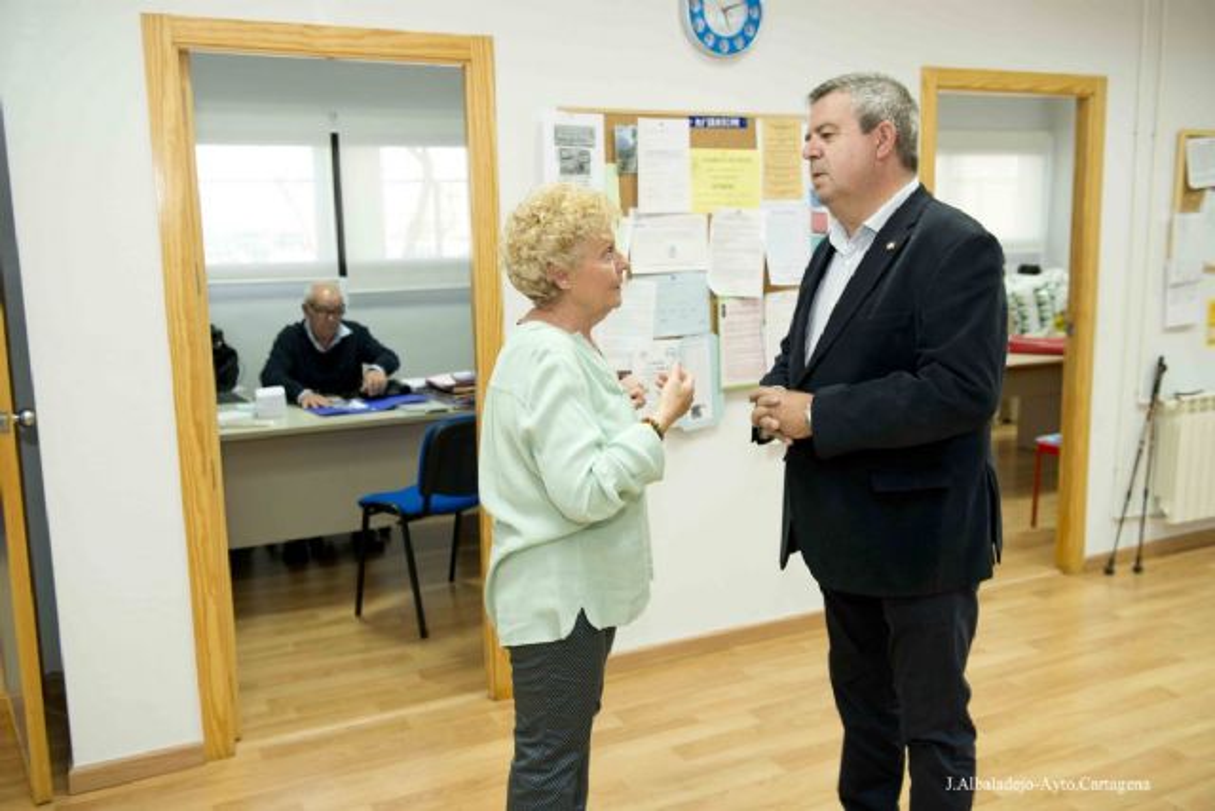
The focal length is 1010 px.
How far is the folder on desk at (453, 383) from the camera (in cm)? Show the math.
Edge pixels: (425, 385), (475, 380)
Real size: about 23.3 cm
Size in pixels = sqrt((475 - 425)^2 + (385 - 380)^2) = 50 px
Depth = focal length * real size / size in pixels = 1010 * 23.3 / 50 = 470.7 cm
